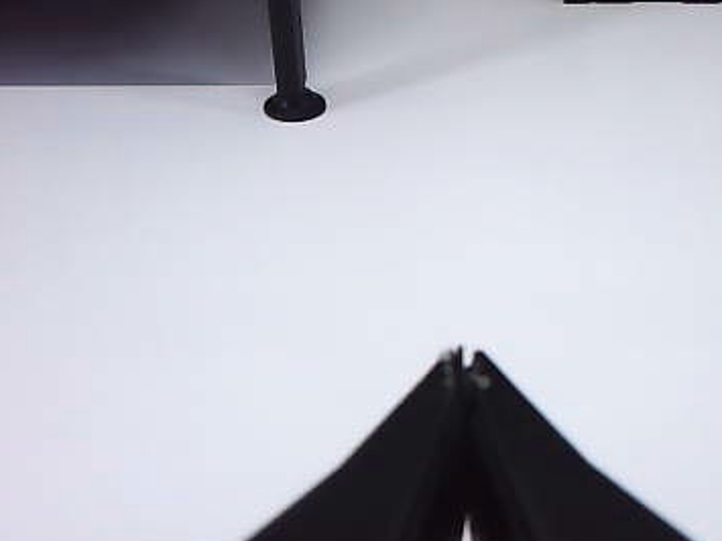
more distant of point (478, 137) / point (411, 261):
Point (478, 137).
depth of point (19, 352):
31.3 centimetres.
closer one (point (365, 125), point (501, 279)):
Point (501, 279).
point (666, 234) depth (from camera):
34.4 centimetres.
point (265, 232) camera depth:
35.8 centimetres.
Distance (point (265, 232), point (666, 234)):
15.3 centimetres.
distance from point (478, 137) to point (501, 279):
10.4 centimetres.
